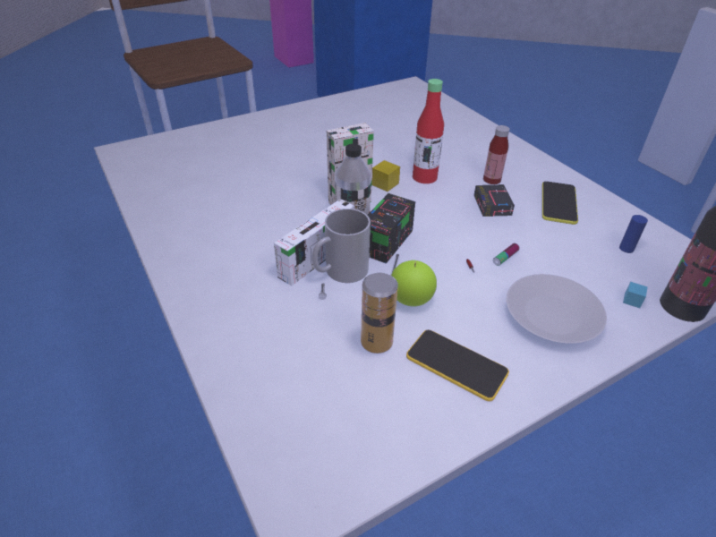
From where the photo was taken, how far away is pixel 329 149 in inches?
42.22

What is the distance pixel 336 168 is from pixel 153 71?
4.688ft

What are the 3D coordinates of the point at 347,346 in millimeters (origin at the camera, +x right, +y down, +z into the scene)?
(-17, 127, 861)

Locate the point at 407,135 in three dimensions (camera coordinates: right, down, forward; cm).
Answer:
(13.3, -35.6, 141.8)

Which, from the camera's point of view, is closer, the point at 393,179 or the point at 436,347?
the point at 436,347

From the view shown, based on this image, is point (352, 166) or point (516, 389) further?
point (352, 166)

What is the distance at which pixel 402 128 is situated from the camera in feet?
4.756

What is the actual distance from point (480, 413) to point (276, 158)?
0.823 meters

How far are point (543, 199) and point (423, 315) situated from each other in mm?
465

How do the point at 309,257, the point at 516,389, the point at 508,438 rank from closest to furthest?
1. the point at 508,438
2. the point at 516,389
3. the point at 309,257

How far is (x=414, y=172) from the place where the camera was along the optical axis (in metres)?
1.235

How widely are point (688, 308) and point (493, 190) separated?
1.466ft

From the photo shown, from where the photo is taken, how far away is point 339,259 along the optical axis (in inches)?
37.05

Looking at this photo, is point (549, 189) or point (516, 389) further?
point (549, 189)

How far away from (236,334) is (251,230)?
286 millimetres

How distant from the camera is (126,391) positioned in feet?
4.973

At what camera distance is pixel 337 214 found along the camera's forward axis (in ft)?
3.160

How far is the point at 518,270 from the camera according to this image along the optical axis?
1009 mm

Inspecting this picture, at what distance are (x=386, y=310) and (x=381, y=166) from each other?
511 millimetres

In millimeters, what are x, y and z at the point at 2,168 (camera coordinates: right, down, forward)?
(-1629, -457, 2422)

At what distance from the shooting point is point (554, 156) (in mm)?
2581

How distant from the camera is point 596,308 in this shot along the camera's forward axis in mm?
910

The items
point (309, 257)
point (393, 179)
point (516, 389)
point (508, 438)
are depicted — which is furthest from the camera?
point (393, 179)
